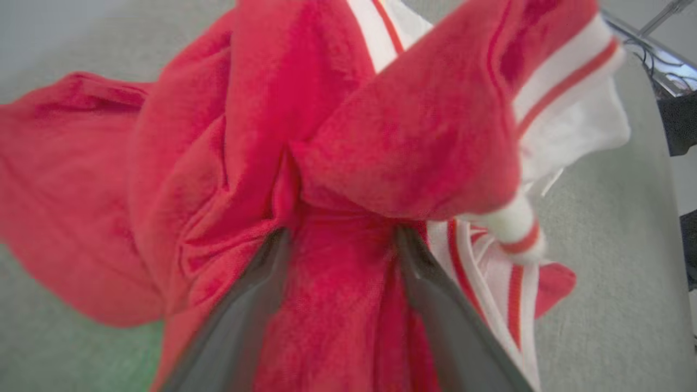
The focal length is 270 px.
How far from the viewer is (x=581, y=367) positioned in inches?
4.94

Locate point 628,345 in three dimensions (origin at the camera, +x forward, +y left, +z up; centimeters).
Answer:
(14.1, -15.9, -7.9)

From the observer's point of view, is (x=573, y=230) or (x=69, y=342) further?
(x=573, y=230)

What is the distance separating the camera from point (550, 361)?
0.121 meters

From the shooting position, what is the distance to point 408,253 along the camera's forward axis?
8.9cm

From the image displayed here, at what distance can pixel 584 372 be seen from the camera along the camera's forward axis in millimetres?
125

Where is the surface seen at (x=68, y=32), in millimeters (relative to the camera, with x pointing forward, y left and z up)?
(148, 168, 105)

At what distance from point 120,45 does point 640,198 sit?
0.375m

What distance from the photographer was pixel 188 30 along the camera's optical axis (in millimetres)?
158

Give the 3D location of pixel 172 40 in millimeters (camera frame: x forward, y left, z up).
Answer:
(152, 104, 99)

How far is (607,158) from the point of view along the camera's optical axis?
0.667ft

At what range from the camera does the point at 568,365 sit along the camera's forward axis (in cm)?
12.4

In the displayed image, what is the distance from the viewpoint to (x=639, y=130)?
9.26 inches

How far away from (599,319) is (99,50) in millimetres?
317

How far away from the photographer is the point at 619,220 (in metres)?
0.178

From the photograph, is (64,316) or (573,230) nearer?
(64,316)

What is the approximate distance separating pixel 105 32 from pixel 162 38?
36mm

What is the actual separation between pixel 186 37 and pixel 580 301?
10.70 inches

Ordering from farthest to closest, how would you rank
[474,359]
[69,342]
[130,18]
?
[130,18] → [69,342] → [474,359]

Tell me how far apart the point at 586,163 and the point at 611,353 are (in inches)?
5.11

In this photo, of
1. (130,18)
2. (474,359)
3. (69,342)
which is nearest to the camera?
(474,359)

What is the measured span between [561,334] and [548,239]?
5.0 cm
